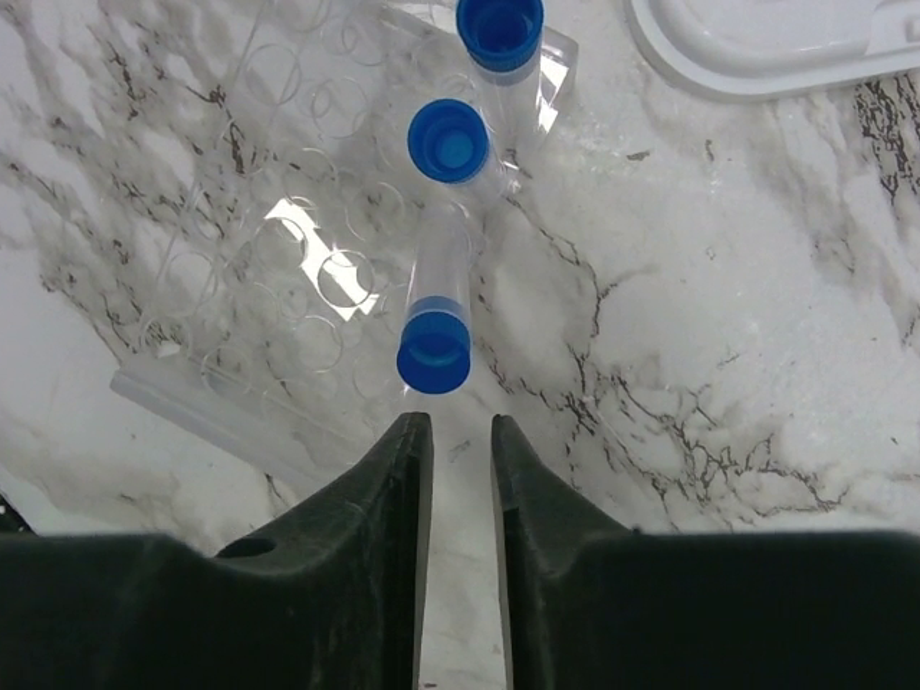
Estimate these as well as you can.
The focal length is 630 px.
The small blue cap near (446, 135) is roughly 13 millimetres across.
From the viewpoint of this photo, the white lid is 156 millimetres away.
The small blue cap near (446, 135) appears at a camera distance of 99 millimetres.
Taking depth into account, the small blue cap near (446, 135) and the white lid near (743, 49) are 101 millimetres apart.
